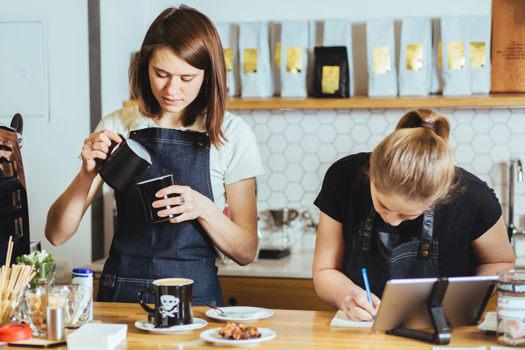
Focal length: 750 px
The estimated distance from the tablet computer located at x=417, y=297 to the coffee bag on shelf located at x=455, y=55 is 145 centimeters.
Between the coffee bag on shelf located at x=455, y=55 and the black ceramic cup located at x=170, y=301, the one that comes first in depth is the black ceramic cup.
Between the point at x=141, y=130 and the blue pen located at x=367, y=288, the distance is 73 centimeters.
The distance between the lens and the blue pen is 162 centimeters.
